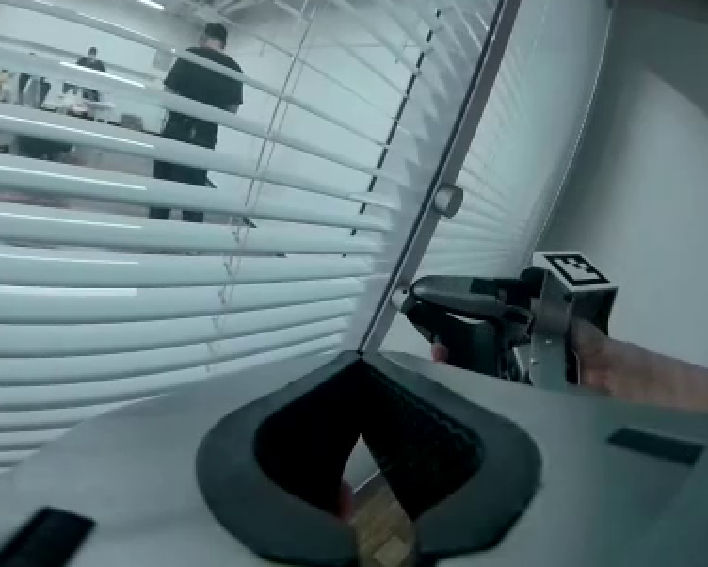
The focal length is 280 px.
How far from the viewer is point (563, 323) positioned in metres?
0.199

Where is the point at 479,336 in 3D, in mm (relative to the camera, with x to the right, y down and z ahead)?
(110, 50, 245)

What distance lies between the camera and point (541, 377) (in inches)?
7.15

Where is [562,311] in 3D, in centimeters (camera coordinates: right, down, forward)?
(16.5, 2.9, 20.2)

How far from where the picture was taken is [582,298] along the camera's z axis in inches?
8.22

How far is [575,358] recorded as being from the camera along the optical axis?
0.198 m

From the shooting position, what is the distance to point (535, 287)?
0.235m

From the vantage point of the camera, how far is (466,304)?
0.241 metres

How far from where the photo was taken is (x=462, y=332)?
256mm

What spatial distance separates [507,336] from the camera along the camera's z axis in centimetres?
22.9

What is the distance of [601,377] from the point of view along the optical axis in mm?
186
